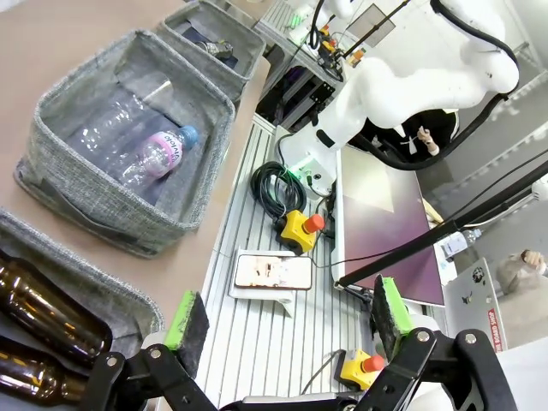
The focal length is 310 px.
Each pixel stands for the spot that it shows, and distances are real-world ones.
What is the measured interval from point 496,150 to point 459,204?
25.18 inches

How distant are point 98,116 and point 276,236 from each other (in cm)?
49.8

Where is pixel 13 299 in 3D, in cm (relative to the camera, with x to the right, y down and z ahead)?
(-22.5, 7.7, 18.9)

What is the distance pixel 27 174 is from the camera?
0.271 m

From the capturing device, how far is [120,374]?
0.081 meters

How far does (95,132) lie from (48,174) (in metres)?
0.100

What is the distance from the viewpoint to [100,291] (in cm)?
28.3

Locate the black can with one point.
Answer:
[218, 49]

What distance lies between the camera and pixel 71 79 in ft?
0.880

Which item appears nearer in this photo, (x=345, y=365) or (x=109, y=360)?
(x=109, y=360)

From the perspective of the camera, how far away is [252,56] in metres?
0.757

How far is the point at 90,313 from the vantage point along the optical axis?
249mm

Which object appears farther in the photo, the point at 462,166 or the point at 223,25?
the point at 462,166

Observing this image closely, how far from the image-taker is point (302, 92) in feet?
7.116

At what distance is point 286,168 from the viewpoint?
0.862 metres

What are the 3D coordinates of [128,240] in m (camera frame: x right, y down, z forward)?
(-0.167, 0.034, 0.325)

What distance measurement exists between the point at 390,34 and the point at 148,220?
311.2 cm

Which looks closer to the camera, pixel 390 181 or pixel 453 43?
pixel 390 181
